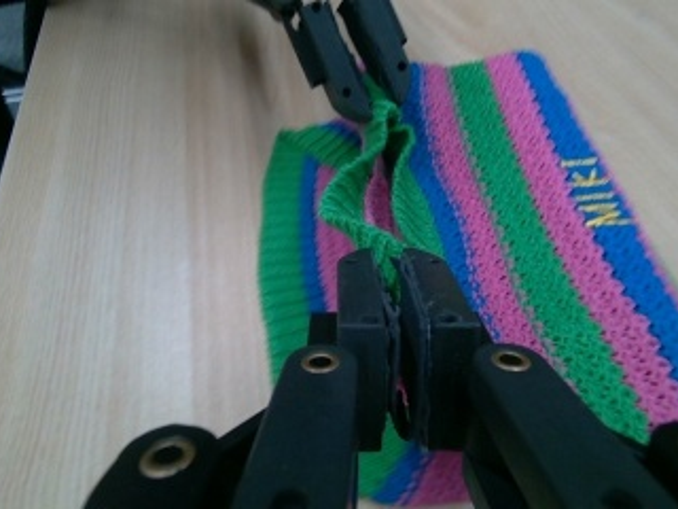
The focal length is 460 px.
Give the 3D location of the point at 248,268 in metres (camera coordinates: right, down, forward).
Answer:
(-0.036, 0.005, 0.185)

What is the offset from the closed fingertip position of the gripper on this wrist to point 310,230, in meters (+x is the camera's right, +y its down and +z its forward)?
(-0.023, -0.016, 0.076)

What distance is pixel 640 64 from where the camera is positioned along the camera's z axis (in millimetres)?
245

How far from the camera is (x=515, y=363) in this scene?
0.069 meters

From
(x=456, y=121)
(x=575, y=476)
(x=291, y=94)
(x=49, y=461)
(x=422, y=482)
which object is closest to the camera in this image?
(x=575, y=476)

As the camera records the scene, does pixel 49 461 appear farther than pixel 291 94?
No

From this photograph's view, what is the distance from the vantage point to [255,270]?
0.184 metres

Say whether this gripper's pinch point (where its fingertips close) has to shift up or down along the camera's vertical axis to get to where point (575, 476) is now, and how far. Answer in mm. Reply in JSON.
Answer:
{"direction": "down", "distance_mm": 17}

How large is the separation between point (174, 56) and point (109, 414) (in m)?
0.200

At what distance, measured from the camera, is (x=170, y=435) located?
58mm

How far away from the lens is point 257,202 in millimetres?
203

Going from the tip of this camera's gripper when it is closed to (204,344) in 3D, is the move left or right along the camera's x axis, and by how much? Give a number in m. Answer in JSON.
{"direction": "left", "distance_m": 0.060}

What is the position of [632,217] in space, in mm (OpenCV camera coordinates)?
(119, -15, 182)

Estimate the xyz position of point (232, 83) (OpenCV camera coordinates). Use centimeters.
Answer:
(-5.7, -9.1, 24.7)

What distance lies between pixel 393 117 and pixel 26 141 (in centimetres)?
18.7

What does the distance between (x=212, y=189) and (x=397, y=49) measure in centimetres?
10.0

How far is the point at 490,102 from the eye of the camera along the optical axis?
22.3cm

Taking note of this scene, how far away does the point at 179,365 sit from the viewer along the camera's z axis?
16.4 cm

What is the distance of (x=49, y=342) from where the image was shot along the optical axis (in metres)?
0.172

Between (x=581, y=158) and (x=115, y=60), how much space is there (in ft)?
0.831

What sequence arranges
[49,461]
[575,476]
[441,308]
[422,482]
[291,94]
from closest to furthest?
[575,476]
[441,308]
[422,482]
[49,461]
[291,94]

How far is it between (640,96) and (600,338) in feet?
0.499

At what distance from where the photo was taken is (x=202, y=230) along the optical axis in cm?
19.6

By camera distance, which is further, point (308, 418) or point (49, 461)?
point (49, 461)

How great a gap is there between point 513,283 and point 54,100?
0.817 ft

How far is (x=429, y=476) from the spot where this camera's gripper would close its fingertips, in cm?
5.3

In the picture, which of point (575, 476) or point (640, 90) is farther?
point (640, 90)
